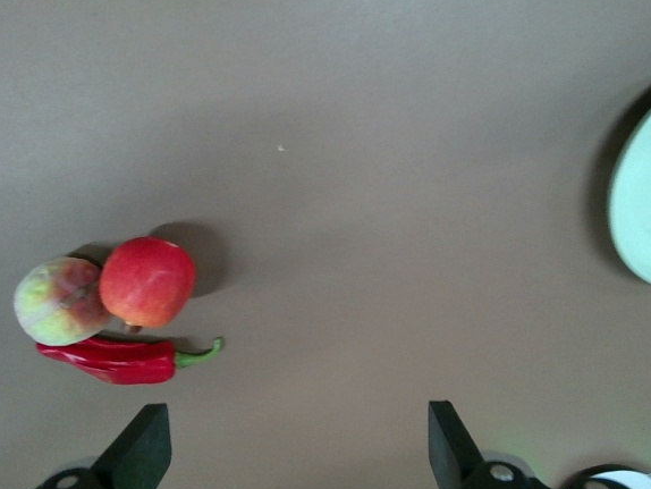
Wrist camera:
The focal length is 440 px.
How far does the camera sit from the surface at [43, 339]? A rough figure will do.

about 38 cm

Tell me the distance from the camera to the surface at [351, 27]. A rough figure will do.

about 35 cm

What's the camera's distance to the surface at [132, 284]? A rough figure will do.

about 36 cm

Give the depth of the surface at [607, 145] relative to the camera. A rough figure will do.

about 39 cm

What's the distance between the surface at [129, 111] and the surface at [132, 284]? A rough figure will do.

about 14 cm

